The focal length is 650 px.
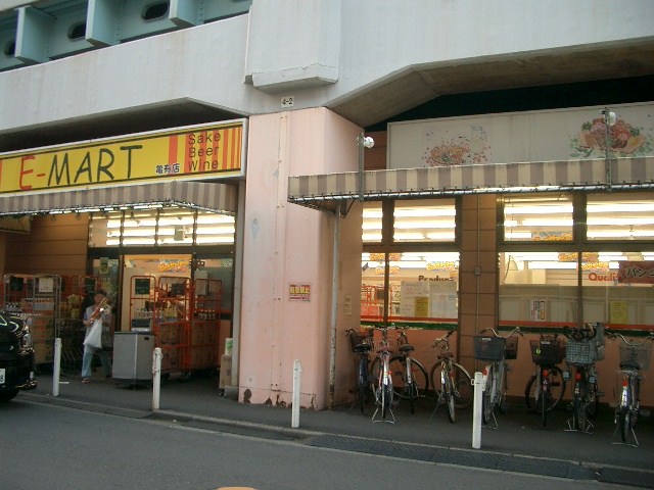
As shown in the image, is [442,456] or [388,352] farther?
[388,352]

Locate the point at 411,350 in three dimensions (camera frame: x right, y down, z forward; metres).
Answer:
(1.36, 1.70, 10.51)

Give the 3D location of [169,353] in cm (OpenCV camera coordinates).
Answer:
(-320, 221, 1325)

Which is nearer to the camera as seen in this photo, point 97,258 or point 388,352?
point 388,352

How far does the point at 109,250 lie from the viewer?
55.0 feet

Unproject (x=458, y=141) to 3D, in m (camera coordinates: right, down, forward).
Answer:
(2.25, -1.77, 11.18)

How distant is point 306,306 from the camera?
10.8 meters

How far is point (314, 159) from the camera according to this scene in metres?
11.0

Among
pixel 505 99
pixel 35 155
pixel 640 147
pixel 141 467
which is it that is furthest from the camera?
pixel 35 155

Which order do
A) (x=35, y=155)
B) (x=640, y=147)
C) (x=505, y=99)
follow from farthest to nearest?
1. (x=35, y=155)
2. (x=505, y=99)
3. (x=640, y=147)

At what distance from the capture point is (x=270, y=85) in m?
11.3

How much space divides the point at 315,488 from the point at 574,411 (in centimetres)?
465

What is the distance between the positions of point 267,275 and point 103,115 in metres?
5.51

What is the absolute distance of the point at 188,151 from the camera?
482 inches

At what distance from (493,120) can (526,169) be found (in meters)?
2.90

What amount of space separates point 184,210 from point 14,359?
6.11m

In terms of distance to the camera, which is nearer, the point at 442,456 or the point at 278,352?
the point at 442,456

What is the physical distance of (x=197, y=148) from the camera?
39.8 ft

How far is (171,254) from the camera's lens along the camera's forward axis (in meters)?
15.6

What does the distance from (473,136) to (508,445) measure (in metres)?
5.13

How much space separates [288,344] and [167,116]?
594cm

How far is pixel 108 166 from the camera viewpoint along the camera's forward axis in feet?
43.5

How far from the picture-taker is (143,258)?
53.0 ft
